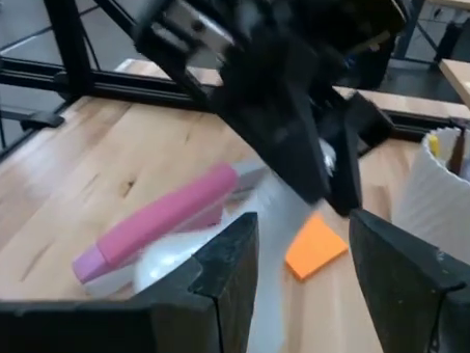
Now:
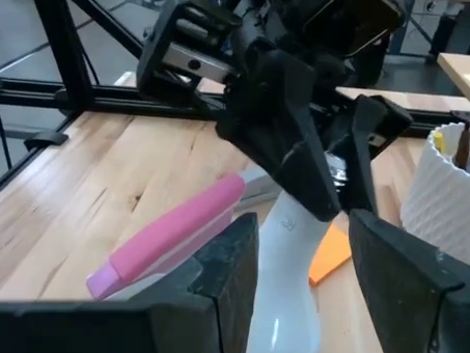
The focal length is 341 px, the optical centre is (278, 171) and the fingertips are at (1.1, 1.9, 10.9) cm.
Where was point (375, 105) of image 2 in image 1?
[366, 106]
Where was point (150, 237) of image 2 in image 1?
[140, 223]
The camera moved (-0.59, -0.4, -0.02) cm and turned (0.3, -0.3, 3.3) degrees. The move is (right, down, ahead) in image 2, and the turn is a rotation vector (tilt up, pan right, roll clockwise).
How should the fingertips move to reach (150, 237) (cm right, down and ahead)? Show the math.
Same point in image 1: (140, 223)
Lens distortion: small
Corrected for the turn = (140, 223) rotated by (-0.3, 0.3, -3.3) degrees = (145, 233)
Disparity in x = 145 − 150 = -5 px, too small to triangulate
Depth ≈ 31.8 cm
Right of the camera = (x − centre x) × depth ÷ focal length = (150 − 278) × 31.8 ÷ 341 = -11.9 cm
Down from the camera = (y − centre y) × depth ÷ focal length = (237 − 171) × 31.8 ÷ 341 = 6.2 cm
Offset = (right, down, depth) − fingertips = (-11.9, 6.2, 31.8) − (1.1, 1.9, 10.9) = (-13.0, 4.3, 20.9) cm
Would closing now pinch that exact spot? no
